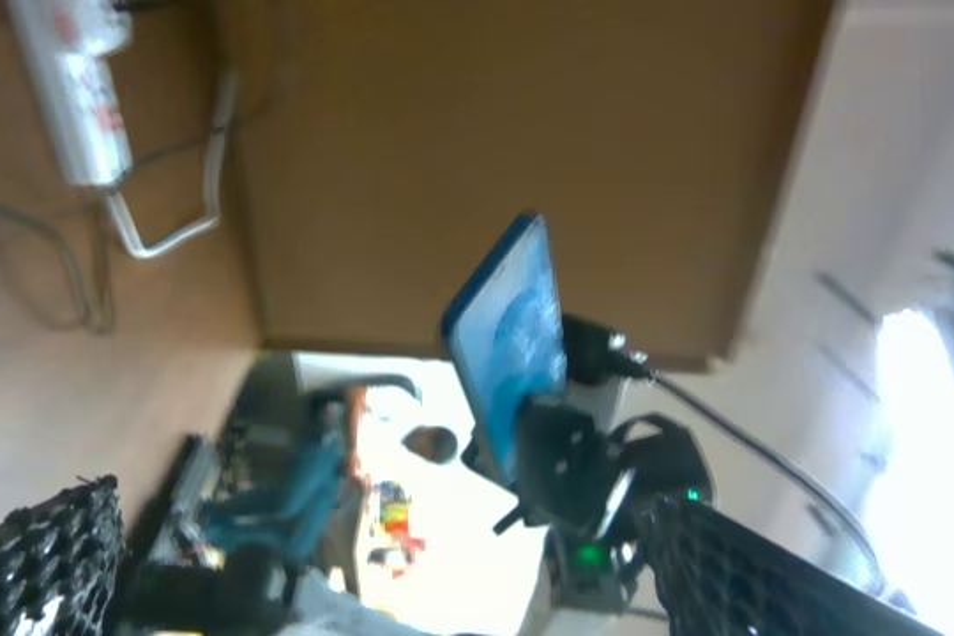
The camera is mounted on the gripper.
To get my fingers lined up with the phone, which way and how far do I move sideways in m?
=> Right: 0.049 metres
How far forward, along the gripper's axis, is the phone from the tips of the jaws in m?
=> 0.161 metres
